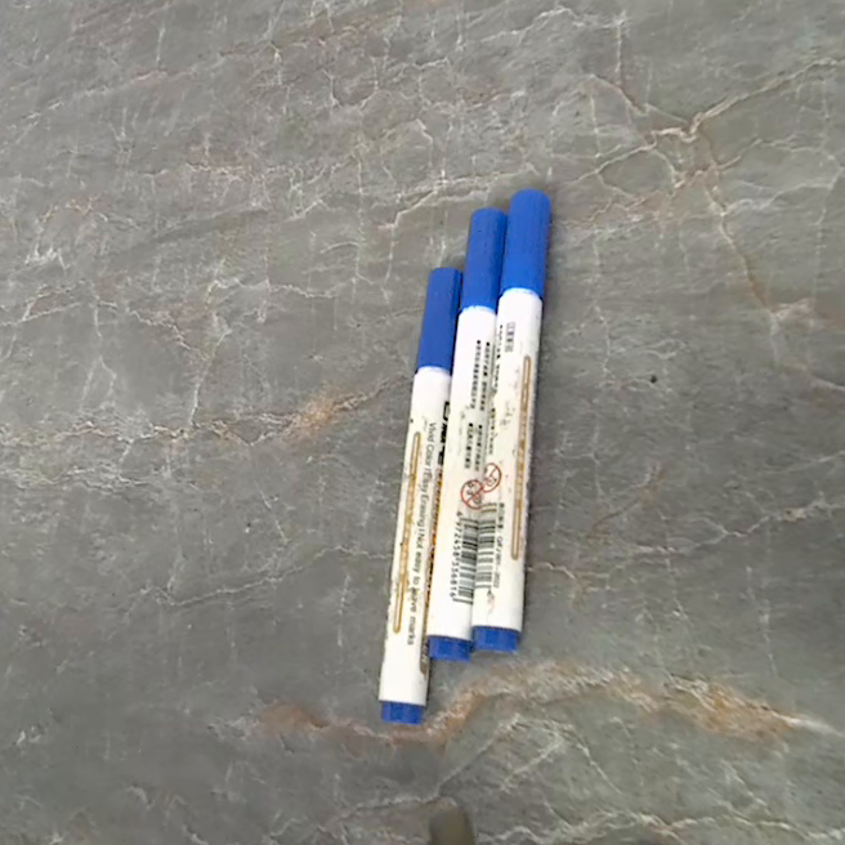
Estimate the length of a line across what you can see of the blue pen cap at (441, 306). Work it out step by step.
Actual size ≈ 3.1 cm
Opposite edges: (433, 366), (447, 269)
Apparent size = √((447 − 433)² + (366 − 269)²) = 98 px
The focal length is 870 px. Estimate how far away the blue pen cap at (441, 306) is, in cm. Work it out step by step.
Depth = focal length × actual size ÷ apparent size = 870 × 3.1 ÷ 98 = 27.5 cm
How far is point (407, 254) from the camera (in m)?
0.31
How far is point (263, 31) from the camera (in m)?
0.40
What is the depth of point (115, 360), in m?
0.38
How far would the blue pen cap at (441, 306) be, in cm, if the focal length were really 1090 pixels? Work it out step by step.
Depth = focal length × actual size ÷ apparent size = 1090 × 3.1 ÷ 98 = 34.5 cm
